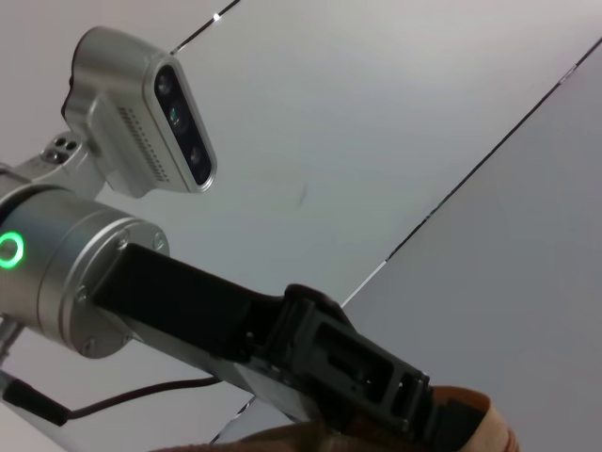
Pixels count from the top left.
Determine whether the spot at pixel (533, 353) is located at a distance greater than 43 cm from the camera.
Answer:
Yes
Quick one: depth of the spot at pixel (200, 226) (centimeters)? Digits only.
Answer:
70.0
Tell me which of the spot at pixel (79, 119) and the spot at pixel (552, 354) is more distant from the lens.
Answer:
spot at pixel (552, 354)
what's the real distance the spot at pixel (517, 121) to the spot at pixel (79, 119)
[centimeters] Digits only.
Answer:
77.5
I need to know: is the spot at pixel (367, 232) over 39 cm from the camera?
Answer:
Yes
